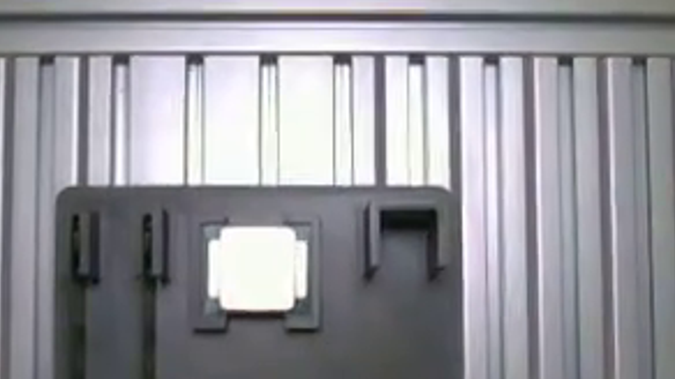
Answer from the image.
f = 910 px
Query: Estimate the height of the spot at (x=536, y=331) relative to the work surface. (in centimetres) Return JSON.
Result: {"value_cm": 0.0}
